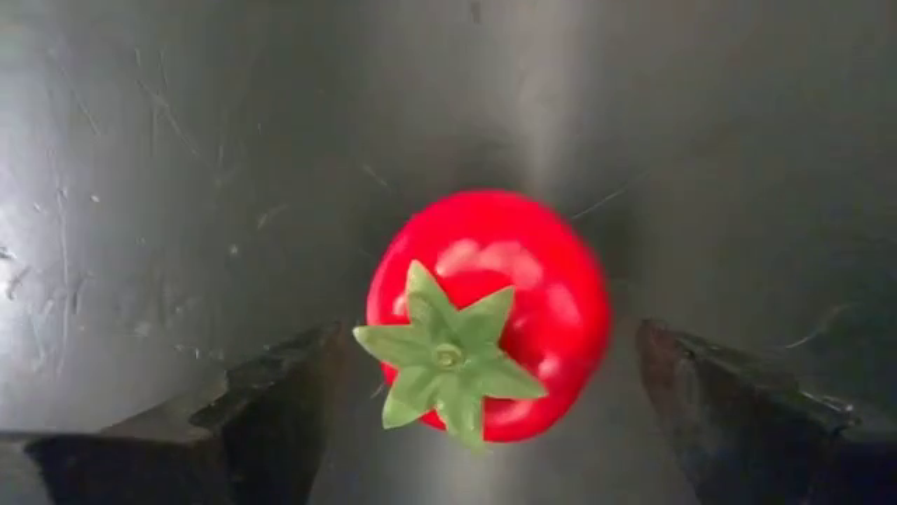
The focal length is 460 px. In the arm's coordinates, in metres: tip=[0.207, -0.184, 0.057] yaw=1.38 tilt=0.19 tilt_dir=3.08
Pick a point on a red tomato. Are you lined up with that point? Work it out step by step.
Red tomato: pixel (488, 314)
Where the gripper would land: (494, 335)
Offset right in the image ≈ -0.002 m
Offset up in the image ≈ 0.007 m
Image right, in the arm's axes = (cos(yaw), sin(yaw)) = (cos(1.38), sin(1.38)) = (0.190, 0.982)
Image up, in the arm's axes = (-sin(yaw), cos(yaw)) = (-0.982, 0.190)
Move = offset right × image right + offset up × image up = -0.002 × (0.190, 0.982) + 0.007 × (-0.982, 0.190) = (-0.007, -0.001) m
New position = tip + move = (0.207, -0.184) + (-0.007, -0.001) = (0.200, -0.185) m
Distance to move = √((-0.007)² + (-0.001)²) = 0.007 m
Lined up (within 0.02 m)? 0.007 < 0.02, so yes
